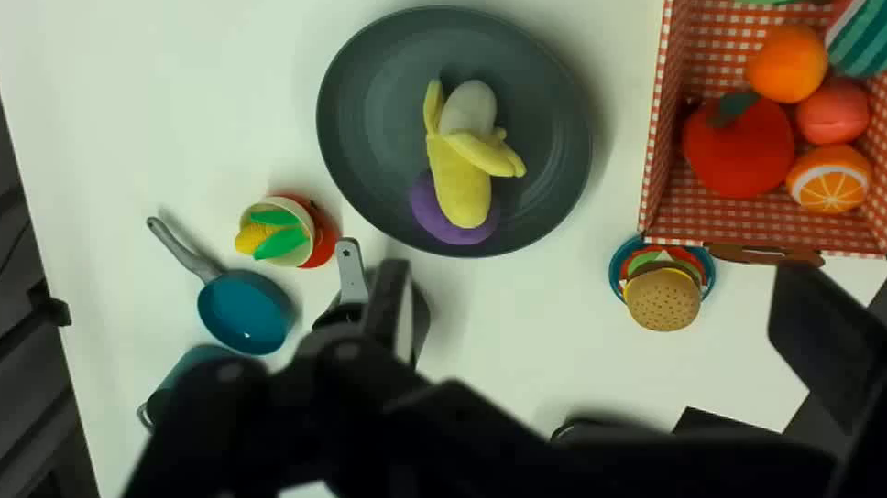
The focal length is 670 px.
**Not the length, the width: how wide is the gray plate? Report lengths in metres. Roughly is fine.**
0.26 m

**whats closer to the camera the box or the purple plushie near 437,221**
the box

**Please estimate how far the box near 666,60 lies from the peeled banana plushie near 461,171. Report lengths in metres. Roughly is fine.**
0.19 m

